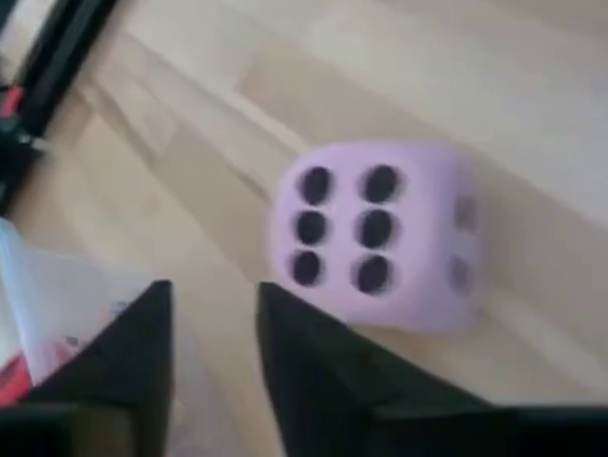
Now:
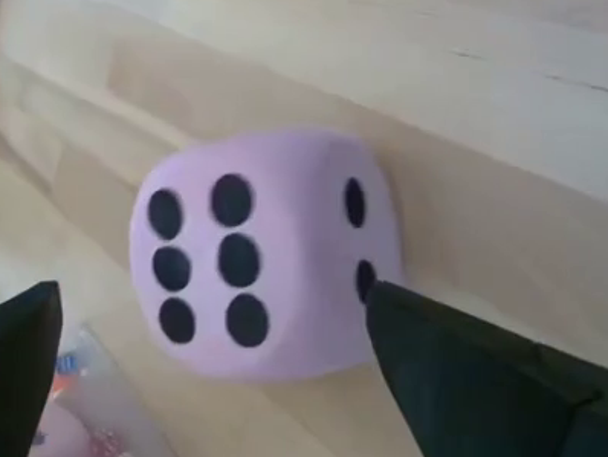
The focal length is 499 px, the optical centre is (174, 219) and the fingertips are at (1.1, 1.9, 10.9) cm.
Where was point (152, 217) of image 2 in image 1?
[301, 186]
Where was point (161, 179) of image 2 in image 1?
[317, 158]
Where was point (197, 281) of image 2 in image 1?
[334, 241]
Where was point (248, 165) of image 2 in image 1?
[403, 161]
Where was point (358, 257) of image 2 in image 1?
[453, 254]
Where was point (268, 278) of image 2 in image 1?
[403, 246]
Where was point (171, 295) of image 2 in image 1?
[306, 248]
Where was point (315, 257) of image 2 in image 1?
[441, 239]
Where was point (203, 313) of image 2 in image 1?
[333, 265]
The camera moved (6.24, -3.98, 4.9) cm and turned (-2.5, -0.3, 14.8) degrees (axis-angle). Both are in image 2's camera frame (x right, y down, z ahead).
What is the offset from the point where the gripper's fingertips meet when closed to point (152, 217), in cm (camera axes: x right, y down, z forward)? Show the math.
Match in image 1: (301, 186)
Lens distortion: small
With the camera's turn undone = (301, 186) rotated by (2.5, 0.3, -14.8) degrees = (289, 132)
Disparity in x = 289 − 152 = 137 px
Pixels from centre = 289 − 174 = 115 px
Depth = (focal length × move right − pixels from centre × move ahead) ÷ disparity = (499 × 6.24 − 115 × 4.9) ÷ 137 = (3113.76 − 563.5) ÷ 137 = 2550.26 ÷ 137 = 18.6 cm
Right of the camera = (x − centre x) × depth ÷ focal length = (152 − 174) × 18.6 ÷ 499 = -0.8 cm
Down from the camera = (y − centre y) × depth ÷ focal length = (217 − 219) × 18.6 ÷ 499 = -0.1 cm
From the fingertips = (right, down, depth) − fingertips = (-0.8, -0.1, 18.6) − (1.1, 1.9, 10.9) = (-1.9, -2.0, 7.7) cm
Would closing now pinch that exact spot? no
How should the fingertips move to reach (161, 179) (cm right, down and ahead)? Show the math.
Match in image 1: (317, 158)
Lens distortion: small
With the camera's turn undone = (317, 158) rotated by (2.5, 0.3, -14.8) degrees = (298, 101)
Disparity in x = 298 − 161 = 137 px
Pixels from centre = 298 − 174 = 124 px
Depth = (focal length × move right − pixels from centre × move ahead) ÷ disparity = (499 × 6.24 − 124 × 4.9) ÷ 137 = (3113.76 − 607.6) ÷ 137 = 2506.16 ÷ 137 = 18.3 cm
Right of the camera = (x − centre x) × depth ÷ focal length = (161 − 174) × 18.3 ÷ 499 = -0.5 cm
Down from the camera = (y − centre y) × depth ÷ focal length = (179 − 219) × 18.3 ÷ 499 = -1.5 cm
From the fingertips = (right, down, depth) − fingertips = (-0.5, -1.5, 18.3) − (1.1, 1.9, 10.9) = (-1.6, -3.4, 7.4) cm
Would closing now pinch that exact spot? no
